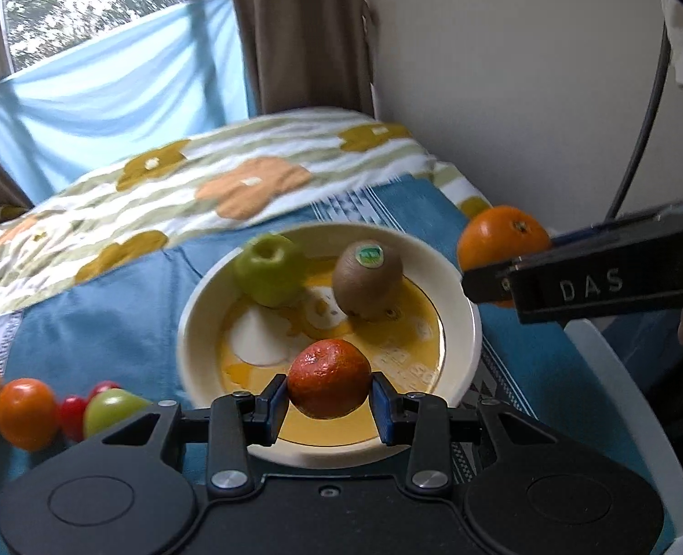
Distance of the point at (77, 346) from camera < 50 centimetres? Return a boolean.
True
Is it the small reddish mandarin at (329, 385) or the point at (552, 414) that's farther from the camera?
The point at (552, 414).
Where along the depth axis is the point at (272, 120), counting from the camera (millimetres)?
1105 millimetres.
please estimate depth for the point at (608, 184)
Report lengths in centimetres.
54 centimetres.
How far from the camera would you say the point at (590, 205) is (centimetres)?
61 centimetres.
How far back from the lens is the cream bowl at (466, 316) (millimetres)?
216 millimetres.
